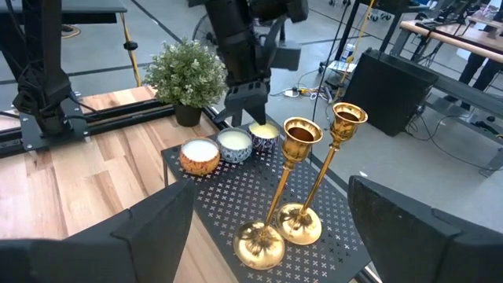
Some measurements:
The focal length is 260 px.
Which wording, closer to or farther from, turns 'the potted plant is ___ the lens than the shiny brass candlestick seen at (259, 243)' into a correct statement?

farther from

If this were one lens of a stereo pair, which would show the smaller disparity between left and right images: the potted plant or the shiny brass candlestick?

the potted plant

